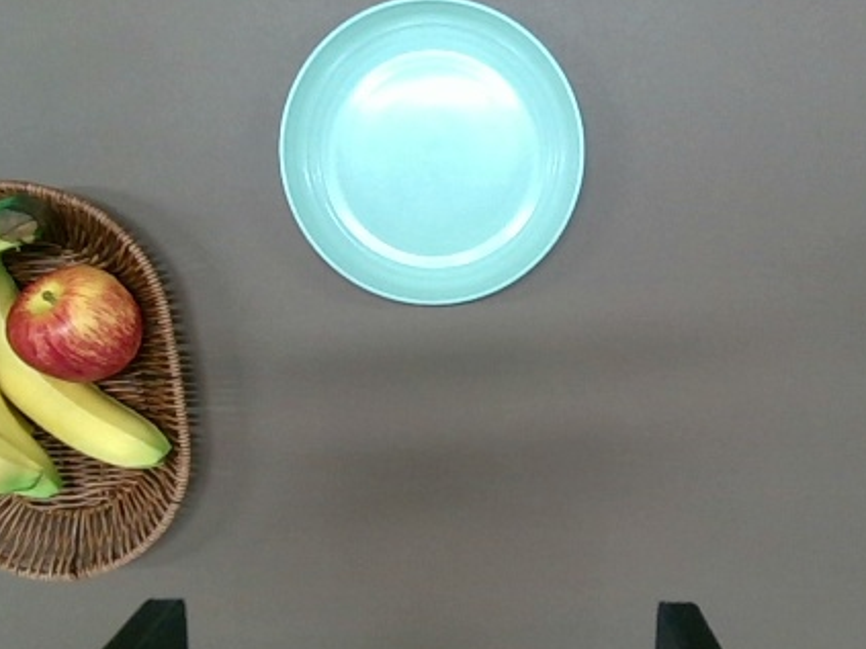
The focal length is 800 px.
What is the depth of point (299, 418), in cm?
56.9
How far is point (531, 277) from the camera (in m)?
0.551
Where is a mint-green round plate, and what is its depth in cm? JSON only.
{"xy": [435, 148], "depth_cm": 53.1}
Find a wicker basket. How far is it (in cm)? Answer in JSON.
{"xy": [80, 535], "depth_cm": 57.1}
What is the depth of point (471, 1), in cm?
51.9
